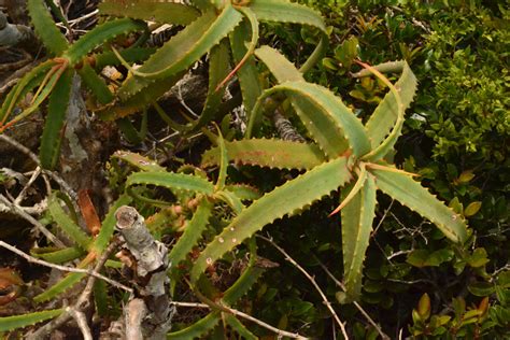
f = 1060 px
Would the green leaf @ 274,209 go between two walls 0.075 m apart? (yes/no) yes
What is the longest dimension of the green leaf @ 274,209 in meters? 0.27
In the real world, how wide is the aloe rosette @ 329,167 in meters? 0.38
